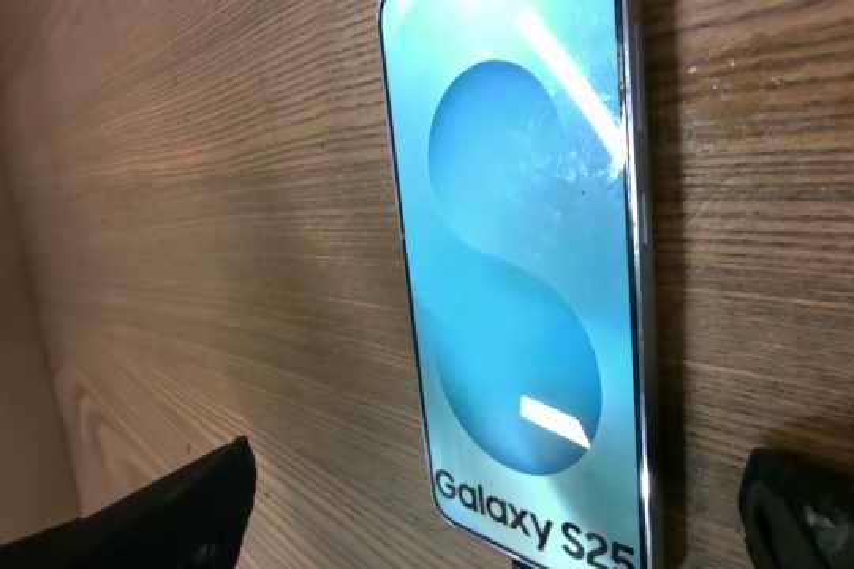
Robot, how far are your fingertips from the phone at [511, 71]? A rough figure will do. 0.08 meters
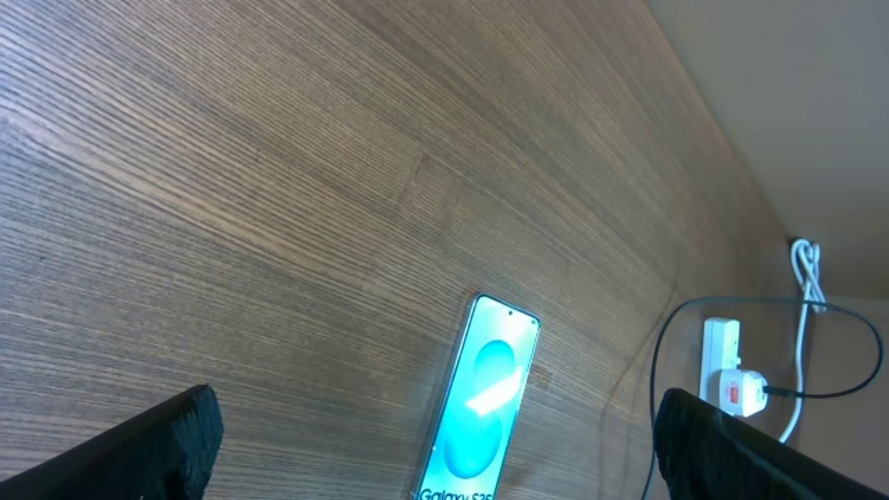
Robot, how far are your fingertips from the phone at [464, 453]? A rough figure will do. 0.23 meters
